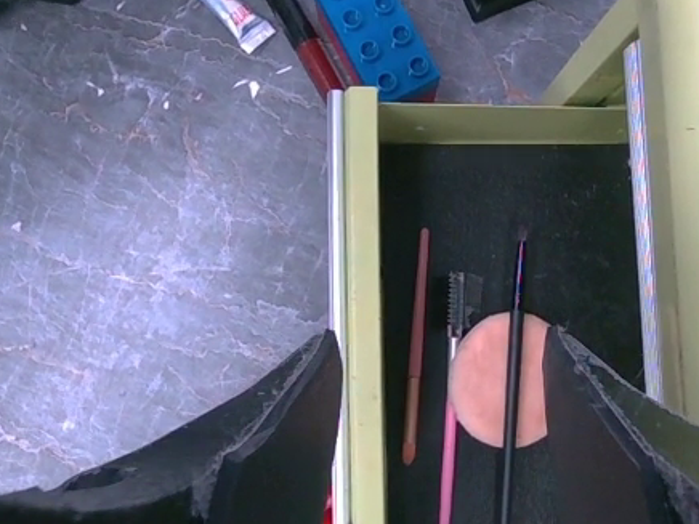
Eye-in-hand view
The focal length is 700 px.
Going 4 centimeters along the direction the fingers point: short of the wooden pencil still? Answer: yes
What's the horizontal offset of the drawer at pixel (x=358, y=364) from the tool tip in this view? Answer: left by 3.2 centimeters
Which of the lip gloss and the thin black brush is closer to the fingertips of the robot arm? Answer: the thin black brush
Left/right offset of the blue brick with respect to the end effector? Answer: left by 3.1 centimeters
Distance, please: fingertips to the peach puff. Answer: 15.9 centimeters
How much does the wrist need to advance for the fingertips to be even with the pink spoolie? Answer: 5.2 centimeters
